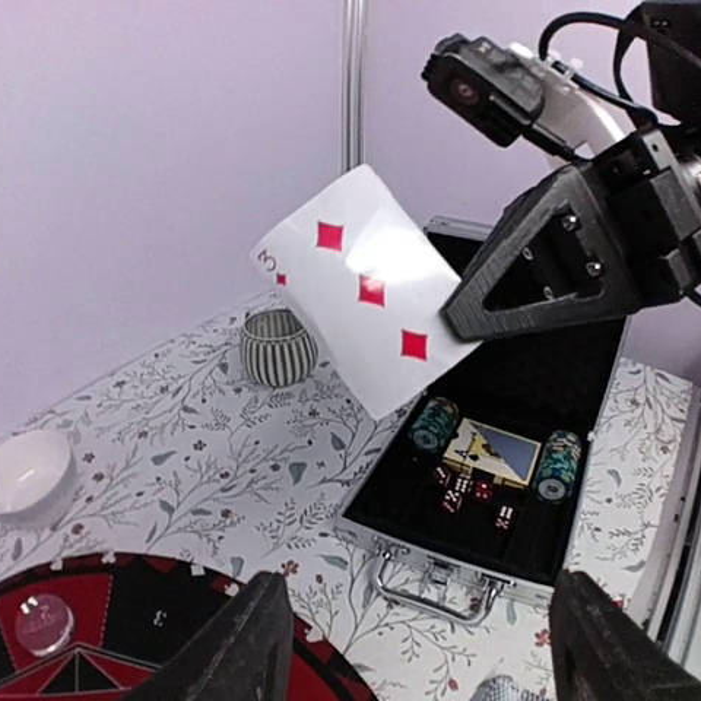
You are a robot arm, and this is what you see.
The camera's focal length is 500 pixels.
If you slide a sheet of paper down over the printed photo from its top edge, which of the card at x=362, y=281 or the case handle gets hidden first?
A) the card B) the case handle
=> A)
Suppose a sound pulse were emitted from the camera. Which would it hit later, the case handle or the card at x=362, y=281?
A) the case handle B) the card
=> A)
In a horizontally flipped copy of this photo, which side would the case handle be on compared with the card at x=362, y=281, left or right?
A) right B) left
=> B)
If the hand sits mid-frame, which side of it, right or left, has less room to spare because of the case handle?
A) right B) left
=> A)
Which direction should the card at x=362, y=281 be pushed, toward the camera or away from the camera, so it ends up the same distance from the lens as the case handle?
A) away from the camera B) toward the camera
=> A)
